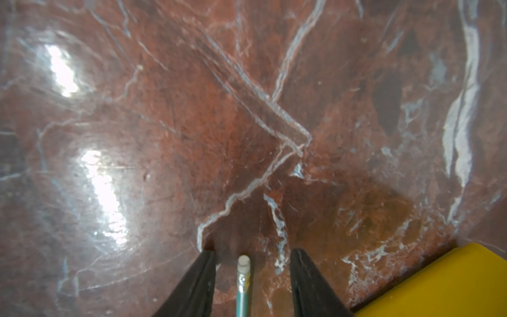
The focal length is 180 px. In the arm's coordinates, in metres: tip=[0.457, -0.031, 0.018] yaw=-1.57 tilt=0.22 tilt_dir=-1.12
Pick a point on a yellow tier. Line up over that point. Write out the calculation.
Yellow tier: at (439, 279)
Going straight down, the gripper lands at: (250, 249)
Gap right in the picture ~ 0.125 m
Gap up in the picture ~ -0.033 m
Picture right, in the arm's axes = (cos(yaw), sin(yaw)) = (cos(-1.57), sin(-1.57)) = (0.001, -1.000)
Picture up, in the arm's axes = (-sin(yaw), cos(yaw)) = (1.000, 0.001)
Move = gap right * picture right + gap up * picture up = 0.125 * (0.001, -1.000) + (-0.033) * (1.000, 0.001) = (-0.033, -0.125) m
New position = tip + move = (0.457, -0.031) + (-0.033, -0.125) = (0.424, -0.156) m
Distance to move = sqrt((-0.033)**2 + (-0.125)**2) = 0.129 m
Lined up before the move (within 0.02 m)? 0.129 >= 0.02, so no
